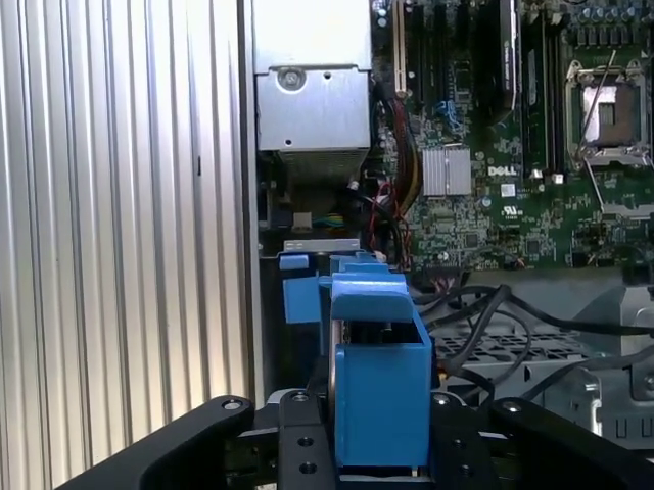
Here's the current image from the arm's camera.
What distance separates the disk at <380, 378> from the camera in inches? Answer in a sentence.
Answer: The disk at <380, 378> lies at roughly 4.2 inches from the camera.
What is the distance between the camera and point <565, 333> in inches? Answer in a sentence.
Answer: The camera is separated from point <565, 333> by 14.6 inches.
What's the z-distance of point <50, 242> from the camera in inches? Answer in a sentence.
Answer: The camera depth at point <50, 242> is 14.7 inches.
Which sits in front relative to the camera, point <445, 328> or point <341, 350>? Answer in a sentence.
Answer: In the depth comparison of point <445, 328> and point <341, 350>, the closer one is point <341, 350>.
Guess how far point <261, 46> is from the lens. [inches] Answer in a sentence.
Answer: Looking through the camera, point <261, 46> is about 8.7 inches away.
